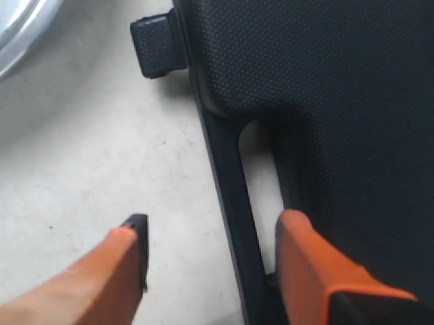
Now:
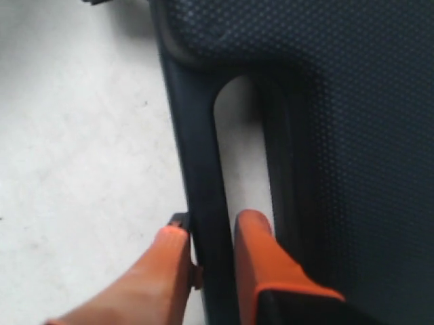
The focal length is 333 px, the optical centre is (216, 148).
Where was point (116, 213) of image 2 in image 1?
hidden
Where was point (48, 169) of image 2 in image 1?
[89, 190]
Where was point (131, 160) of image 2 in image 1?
[151, 184]
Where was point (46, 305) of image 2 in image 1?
hidden
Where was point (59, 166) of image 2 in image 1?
[97, 188]
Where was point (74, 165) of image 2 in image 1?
[108, 187]
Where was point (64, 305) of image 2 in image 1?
hidden
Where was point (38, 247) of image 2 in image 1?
[77, 250]
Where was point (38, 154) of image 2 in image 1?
[83, 178]
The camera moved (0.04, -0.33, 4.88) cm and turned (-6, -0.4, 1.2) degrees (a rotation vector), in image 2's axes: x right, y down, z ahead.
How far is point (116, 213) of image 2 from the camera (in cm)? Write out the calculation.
Same point in image 1: hidden, so can't triangulate
Depth by eye ≈ 14.2 cm
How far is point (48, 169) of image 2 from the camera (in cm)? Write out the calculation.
Same point in image 1: (89, 190)
Lens distortion: small
Without the rotation = (89, 190) rotated by (6, 0.4, -1.2) degrees = (93, 157)
Disparity in x = 93 - 48 = 45 px
Pixels from centre = 93 - 216 = -123 px
Depth = (focal length × move right - pixels from centre × move ahead) / disparity = (333 × 0.04 - (-123) × 4.88) / 45 = (13.32 - (-600.24)) / 45 = 613.56 / 45 = 13.6 cm
